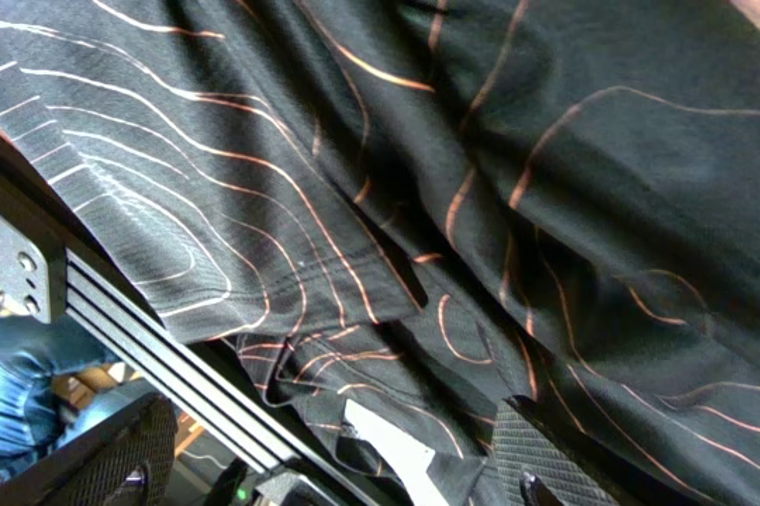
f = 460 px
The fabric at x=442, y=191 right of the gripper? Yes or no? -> Yes
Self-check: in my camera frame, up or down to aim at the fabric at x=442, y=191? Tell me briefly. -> Nudge it up.
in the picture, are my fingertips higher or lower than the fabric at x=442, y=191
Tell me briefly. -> In the picture, the fingertips appear lower than the fabric at x=442, y=191.
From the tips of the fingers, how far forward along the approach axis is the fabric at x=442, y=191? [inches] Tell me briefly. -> It's 0.5 inches.
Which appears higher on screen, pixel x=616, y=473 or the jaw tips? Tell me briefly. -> In the photo, the jaw tips appear higher than pixel x=616, y=473.
